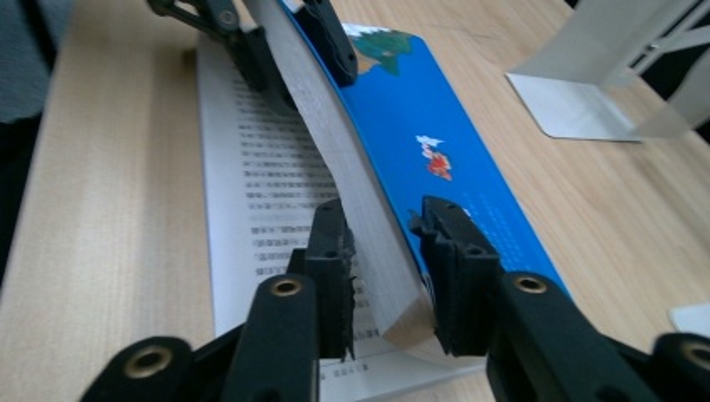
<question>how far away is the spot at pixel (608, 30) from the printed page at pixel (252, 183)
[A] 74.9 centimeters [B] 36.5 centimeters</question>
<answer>[B] 36.5 centimeters</answer>
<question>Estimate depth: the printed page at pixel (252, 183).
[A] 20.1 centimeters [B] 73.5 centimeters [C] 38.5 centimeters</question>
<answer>[A] 20.1 centimeters</answer>
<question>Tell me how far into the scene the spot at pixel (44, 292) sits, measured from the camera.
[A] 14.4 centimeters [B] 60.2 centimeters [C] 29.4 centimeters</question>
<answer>[A] 14.4 centimeters</answer>
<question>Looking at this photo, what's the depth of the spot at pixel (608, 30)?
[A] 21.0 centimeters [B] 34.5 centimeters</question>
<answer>[B] 34.5 centimeters</answer>
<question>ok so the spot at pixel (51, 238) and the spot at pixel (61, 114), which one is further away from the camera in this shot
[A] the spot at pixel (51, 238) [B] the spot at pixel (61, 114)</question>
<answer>[B] the spot at pixel (61, 114)</answer>
